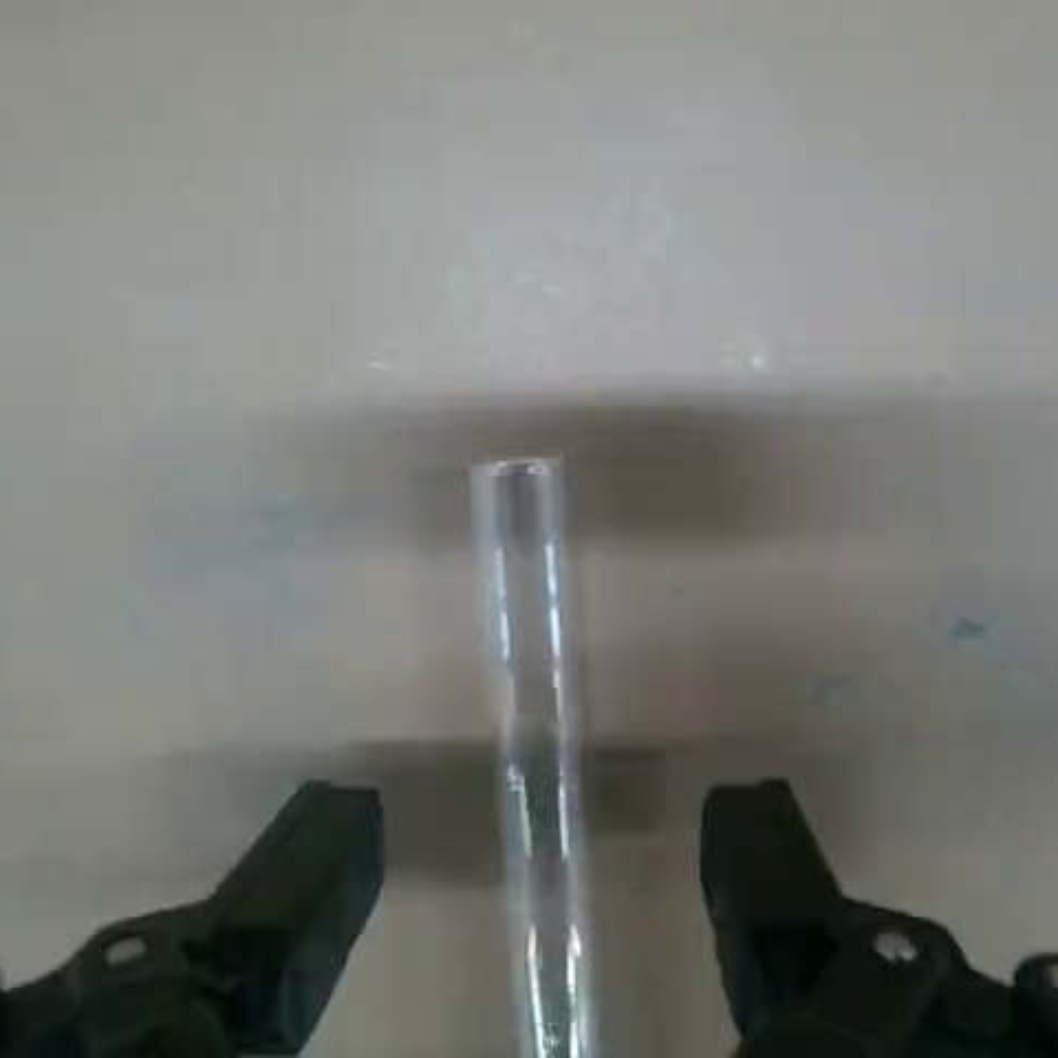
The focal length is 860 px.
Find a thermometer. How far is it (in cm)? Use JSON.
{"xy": [536, 737], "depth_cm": 18.2}
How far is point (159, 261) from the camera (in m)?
0.168
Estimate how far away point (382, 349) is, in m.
0.170
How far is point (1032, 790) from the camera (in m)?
0.182
